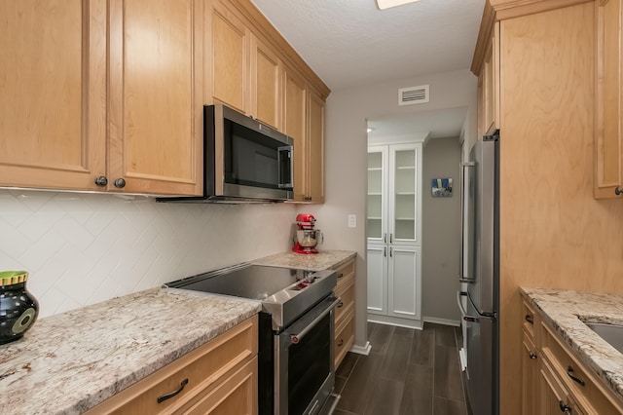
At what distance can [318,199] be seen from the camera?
280 centimetres

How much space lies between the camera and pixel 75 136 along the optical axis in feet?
3.03

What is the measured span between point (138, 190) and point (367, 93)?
2.29 meters

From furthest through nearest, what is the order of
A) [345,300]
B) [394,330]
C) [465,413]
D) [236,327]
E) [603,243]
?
[394,330] > [345,300] > [465,413] > [603,243] > [236,327]

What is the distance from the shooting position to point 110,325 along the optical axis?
102 centimetres

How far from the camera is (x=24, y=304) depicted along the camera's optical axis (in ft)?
2.90

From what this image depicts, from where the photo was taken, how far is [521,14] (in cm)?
162

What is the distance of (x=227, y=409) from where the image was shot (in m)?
1.13

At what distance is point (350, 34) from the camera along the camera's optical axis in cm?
198

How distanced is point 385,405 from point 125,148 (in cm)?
221

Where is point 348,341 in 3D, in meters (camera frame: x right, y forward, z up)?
(0.32, 2.67, -1.19)

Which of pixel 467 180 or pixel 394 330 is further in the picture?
pixel 394 330

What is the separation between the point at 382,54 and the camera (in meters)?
2.23

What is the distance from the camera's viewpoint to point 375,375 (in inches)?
96.3

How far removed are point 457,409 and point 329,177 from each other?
207 centimetres

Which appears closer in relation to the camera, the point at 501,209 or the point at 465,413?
the point at 501,209

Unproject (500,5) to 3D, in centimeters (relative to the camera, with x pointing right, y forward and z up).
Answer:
(102, 161, 108)

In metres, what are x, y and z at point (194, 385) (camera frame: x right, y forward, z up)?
(-0.38, 0.98, -0.58)

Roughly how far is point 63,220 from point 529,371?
7.25ft

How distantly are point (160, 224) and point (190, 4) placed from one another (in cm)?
104

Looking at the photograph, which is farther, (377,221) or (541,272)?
(377,221)

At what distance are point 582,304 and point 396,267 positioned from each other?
230 centimetres

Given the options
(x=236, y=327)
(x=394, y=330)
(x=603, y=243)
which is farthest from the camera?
(x=394, y=330)
